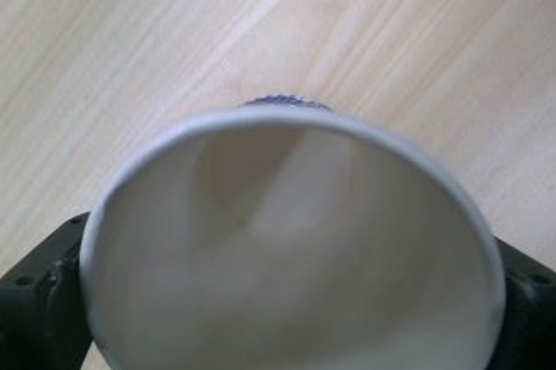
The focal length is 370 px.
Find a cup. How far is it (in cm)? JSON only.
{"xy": [251, 238], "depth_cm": 12.9}
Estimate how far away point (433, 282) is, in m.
0.072
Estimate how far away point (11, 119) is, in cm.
16.8
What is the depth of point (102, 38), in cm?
16.1
